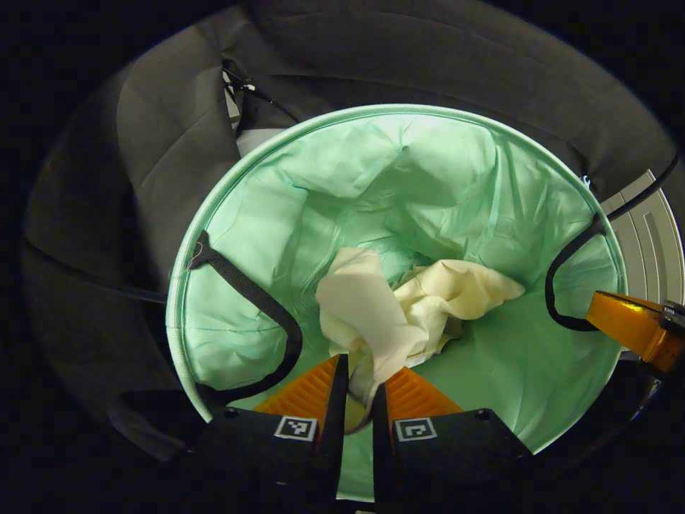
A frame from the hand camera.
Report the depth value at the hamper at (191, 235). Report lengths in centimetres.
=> About 11.8 centimetres
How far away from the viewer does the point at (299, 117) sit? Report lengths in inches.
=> About 28.1 inches
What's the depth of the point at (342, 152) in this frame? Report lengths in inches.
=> About 7.0 inches
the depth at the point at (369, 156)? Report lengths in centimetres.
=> About 18.5 centimetres
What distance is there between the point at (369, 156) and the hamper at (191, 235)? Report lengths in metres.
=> About 0.159 metres
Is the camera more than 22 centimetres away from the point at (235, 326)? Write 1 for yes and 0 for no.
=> 0
